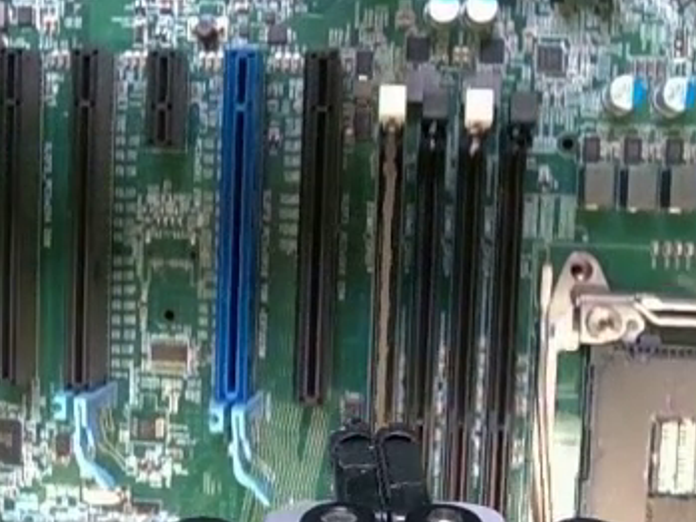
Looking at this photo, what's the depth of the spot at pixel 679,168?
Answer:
19.6 cm
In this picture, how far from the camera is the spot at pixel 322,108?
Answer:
19.5 cm
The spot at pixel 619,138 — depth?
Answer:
20.1 cm
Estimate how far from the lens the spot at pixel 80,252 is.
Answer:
20.6 cm
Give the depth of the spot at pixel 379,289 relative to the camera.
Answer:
20.5 cm
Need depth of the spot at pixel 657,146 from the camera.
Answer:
20.1 cm
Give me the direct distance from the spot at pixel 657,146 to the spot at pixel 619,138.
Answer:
1.0 cm
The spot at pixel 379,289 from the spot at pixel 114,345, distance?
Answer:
7.4 cm
